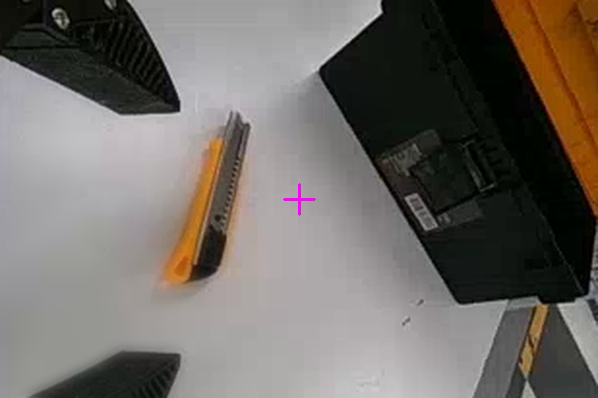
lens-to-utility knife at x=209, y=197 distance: 0.306 metres
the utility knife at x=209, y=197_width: 0.029 metres
